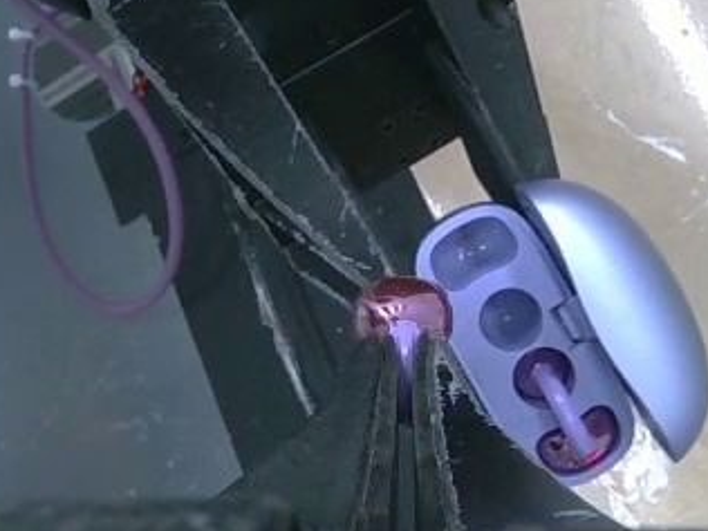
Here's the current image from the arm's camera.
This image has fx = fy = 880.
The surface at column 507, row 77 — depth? The camera sees the surface at column 507, row 77 at a depth of 0.181 m.
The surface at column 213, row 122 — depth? The camera sees the surface at column 213, row 122 at a depth of 0.176 m.
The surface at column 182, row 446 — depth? The camera sees the surface at column 182, row 446 at a depth of 0.490 m.
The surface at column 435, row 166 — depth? The camera sees the surface at column 435, row 166 at a depth of 0.463 m.
